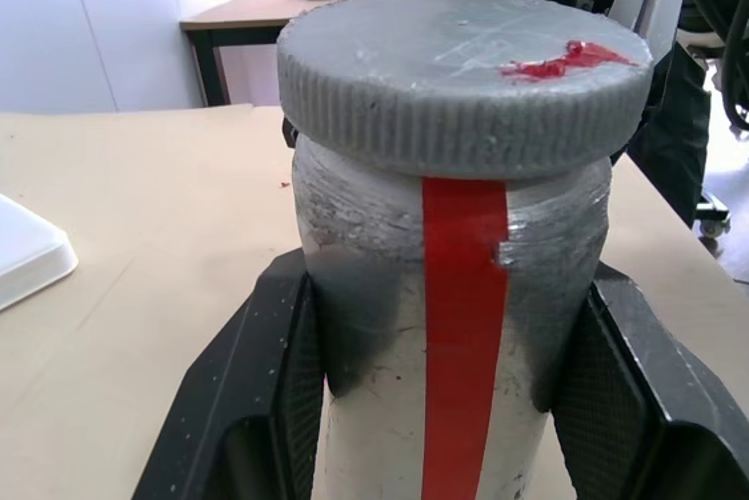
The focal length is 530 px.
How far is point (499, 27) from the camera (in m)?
0.074
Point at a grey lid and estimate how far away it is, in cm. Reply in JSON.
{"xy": [392, 79], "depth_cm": 5.7}
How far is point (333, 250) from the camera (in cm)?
6.8
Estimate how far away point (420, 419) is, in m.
0.076
